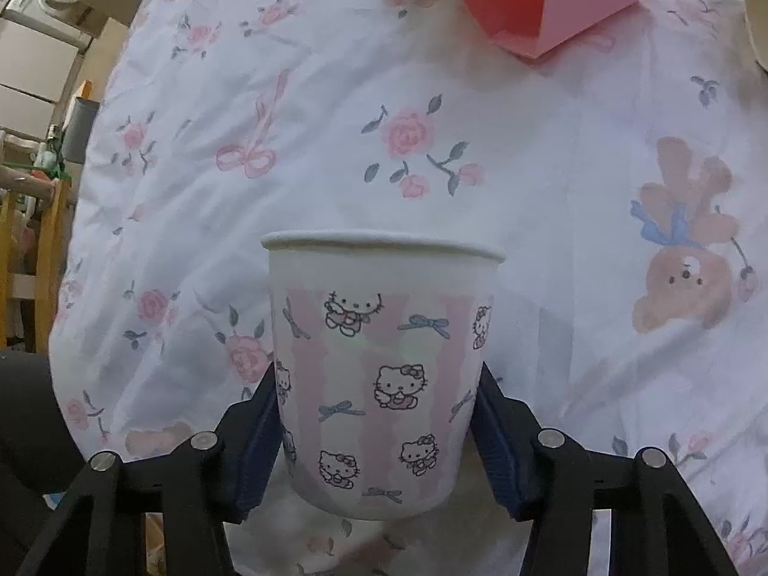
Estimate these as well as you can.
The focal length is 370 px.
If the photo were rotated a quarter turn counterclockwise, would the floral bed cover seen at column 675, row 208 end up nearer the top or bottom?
top
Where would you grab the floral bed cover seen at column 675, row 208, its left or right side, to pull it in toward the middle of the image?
left
